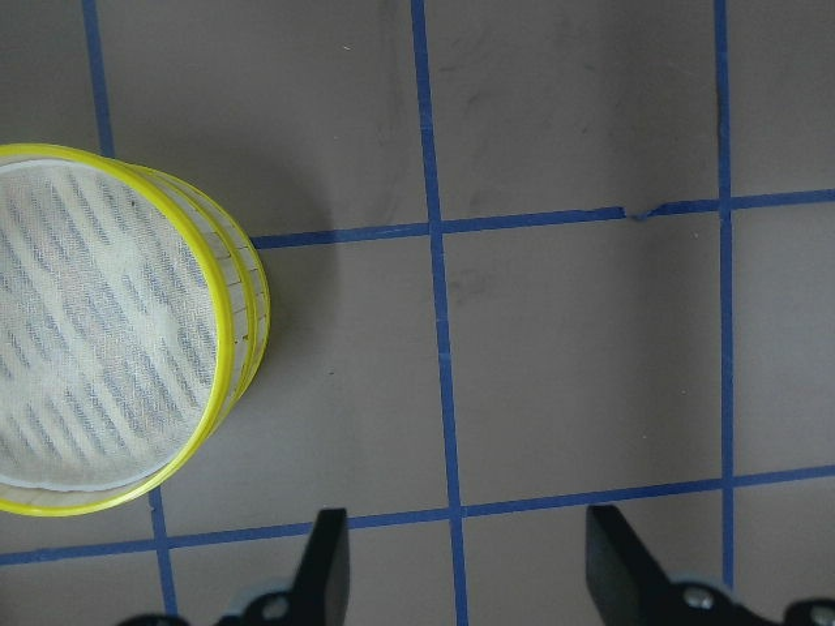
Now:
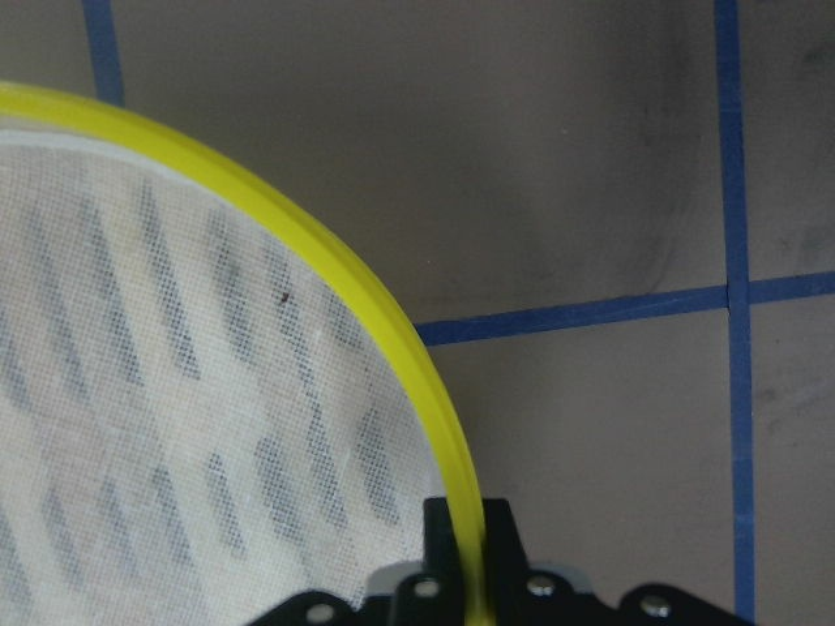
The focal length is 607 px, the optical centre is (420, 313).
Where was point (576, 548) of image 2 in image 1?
[347, 365]
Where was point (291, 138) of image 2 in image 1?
[194, 138]
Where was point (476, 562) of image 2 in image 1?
moved
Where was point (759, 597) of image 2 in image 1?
[457, 404]
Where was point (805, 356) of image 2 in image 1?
[476, 264]
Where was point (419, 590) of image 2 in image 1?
on the gripper
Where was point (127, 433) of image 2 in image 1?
[99, 256]
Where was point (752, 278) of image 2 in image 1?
[442, 219]
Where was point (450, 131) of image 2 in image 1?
[275, 136]
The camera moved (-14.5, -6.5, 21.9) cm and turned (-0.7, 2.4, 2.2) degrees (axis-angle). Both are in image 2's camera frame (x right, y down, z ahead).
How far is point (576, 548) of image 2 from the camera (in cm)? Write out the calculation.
In image 1: (347, 365)
Lens distortion: small
With the camera's turn undone = (347, 365) rotated by (0.7, -2.4, -2.2) degrees = (323, 361)
Shift in x = 323 - 576 = -253 px
Pixels from centre = 323 - 420 = -97 px
Depth = (focal length * move right - pixels from centre * move ahead) / shift = (607 * (-14.5) - (-97) * 21.9) / (-253) = (-8801.5 - (-2124.3)) / (-253) = -6677.2 / (-253) = 26.4 cm
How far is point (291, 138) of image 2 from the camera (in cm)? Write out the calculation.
In image 1: (194, 138)
Lens distortion: small
With the camera's turn undone = (194, 138) rotated by (0.7, -2.4, -2.2) degrees = (157, 136)
Shift in x = 157 - 291 = -134 px
Pixels from centre = 157 - 420 = -263 px
Depth = (focal length * move right - pixels from centre * move ahead) / shift = (607 * (-14.5) - (-263) * 21.9) / (-134) = (-8801.5 - (-5759.7)) / (-134) = -3041.8 / (-134) = 22.7 cm
